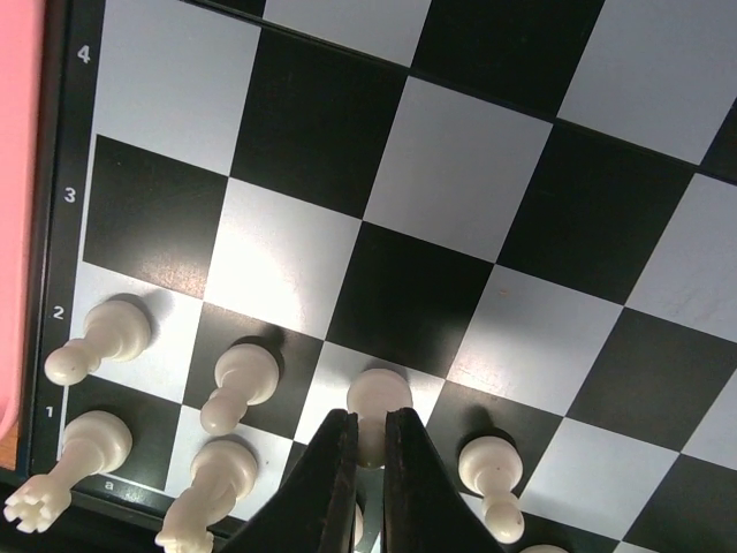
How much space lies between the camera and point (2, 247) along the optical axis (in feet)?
0.406

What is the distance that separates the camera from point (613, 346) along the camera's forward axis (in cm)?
10.6

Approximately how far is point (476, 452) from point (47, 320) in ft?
0.380

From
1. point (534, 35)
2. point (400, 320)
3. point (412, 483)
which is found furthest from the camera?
point (400, 320)

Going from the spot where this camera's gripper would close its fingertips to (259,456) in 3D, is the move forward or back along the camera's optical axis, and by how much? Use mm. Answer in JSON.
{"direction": "forward", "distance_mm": 28}

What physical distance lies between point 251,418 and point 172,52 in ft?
0.294

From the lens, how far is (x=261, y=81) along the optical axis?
0.095 m

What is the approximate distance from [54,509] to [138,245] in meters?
0.063

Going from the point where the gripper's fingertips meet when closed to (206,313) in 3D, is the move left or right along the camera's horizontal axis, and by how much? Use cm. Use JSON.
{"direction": "left", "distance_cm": 4.1}

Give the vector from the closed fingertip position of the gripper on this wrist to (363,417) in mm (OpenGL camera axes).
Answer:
(-2, 1, -10)

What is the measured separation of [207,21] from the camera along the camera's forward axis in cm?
9.2

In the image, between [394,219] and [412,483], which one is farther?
[394,219]

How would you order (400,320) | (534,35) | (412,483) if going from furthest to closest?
(400,320), (534,35), (412,483)

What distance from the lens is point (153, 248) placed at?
10.8 centimetres

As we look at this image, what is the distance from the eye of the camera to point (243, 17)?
0.091 meters

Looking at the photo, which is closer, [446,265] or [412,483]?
[412,483]

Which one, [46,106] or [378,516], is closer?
[46,106]

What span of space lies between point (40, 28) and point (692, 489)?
0.190 m

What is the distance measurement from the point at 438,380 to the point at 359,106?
67 millimetres

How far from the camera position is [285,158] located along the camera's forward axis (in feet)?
0.325

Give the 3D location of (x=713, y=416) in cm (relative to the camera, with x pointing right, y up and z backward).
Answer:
(8.4, -3.4, -10.9)

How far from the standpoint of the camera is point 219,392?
0.099m

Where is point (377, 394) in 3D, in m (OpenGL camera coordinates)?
(0.002, -0.028, -0.106)

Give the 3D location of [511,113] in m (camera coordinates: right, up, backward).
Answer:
(0.029, 0.033, -0.092)

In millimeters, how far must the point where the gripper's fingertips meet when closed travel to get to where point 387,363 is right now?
21

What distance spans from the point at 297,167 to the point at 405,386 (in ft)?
0.185

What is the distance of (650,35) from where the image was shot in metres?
0.086
